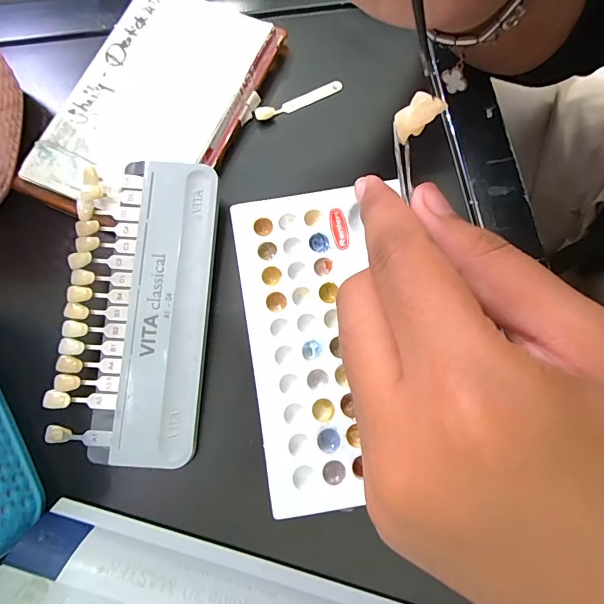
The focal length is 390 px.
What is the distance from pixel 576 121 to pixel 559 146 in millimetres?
24

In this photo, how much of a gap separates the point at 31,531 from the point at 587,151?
466mm

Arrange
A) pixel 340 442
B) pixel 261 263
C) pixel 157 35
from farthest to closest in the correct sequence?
pixel 157 35, pixel 261 263, pixel 340 442

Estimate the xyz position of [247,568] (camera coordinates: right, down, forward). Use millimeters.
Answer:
(-23, 113, 166)

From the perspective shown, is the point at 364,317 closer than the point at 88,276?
Yes

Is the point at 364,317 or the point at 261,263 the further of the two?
the point at 261,263

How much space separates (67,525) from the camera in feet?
0.55

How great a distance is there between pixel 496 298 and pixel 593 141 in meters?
0.35

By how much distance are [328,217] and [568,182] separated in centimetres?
27.7

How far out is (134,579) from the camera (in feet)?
0.50

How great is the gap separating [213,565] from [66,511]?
0.07m

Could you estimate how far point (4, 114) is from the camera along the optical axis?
208 millimetres

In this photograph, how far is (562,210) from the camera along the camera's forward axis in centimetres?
35.6

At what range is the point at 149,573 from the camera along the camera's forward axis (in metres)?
0.16

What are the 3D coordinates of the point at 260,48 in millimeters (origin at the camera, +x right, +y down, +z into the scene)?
(-24, -147, 228)

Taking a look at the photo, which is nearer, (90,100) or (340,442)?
(340,442)

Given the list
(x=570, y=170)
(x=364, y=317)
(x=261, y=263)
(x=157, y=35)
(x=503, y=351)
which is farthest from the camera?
(x=570, y=170)

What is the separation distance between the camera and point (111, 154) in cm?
20.8

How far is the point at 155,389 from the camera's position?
18.5 centimetres

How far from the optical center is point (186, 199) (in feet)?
0.65

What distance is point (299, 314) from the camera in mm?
193

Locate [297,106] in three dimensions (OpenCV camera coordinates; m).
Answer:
(-0.002, -0.116, 0.234)

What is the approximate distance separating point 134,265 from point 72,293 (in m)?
0.03
